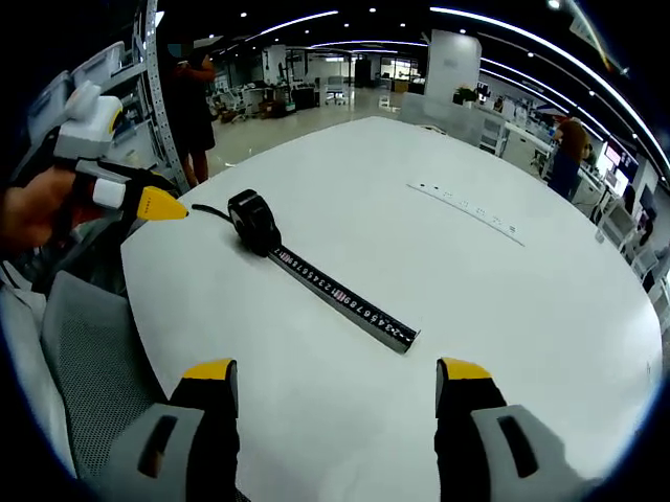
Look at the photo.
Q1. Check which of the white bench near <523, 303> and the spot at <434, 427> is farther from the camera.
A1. The white bench near <523, 303> is deeper.

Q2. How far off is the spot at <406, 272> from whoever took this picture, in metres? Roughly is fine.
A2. Close to 0.30 metres.

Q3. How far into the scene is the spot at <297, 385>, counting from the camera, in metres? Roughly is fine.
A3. About 0.20 metres.

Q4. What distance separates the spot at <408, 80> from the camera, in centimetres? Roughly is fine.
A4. Depth: 430 centimetres.

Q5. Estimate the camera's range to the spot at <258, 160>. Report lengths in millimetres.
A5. Roughly 566 millimetres from the viewpoint.

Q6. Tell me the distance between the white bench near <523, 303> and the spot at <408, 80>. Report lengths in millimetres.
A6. Roughly 6514 millimetres.

